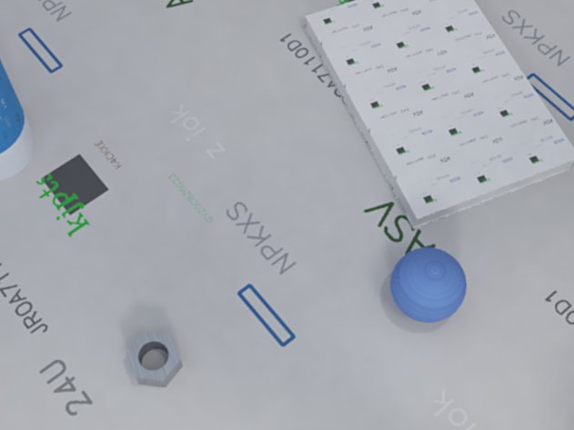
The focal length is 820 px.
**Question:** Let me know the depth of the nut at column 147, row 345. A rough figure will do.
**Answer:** I'd say 67 centimetres.

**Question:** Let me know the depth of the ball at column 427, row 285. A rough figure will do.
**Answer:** I'd say 65 centimetres.

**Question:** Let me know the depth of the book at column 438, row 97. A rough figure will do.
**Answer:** I'd say 78 centimetres.

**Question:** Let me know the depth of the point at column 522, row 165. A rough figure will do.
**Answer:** I'd say 75 centimetres.

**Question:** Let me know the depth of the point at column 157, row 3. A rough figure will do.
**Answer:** I'd say 85 centimetres.

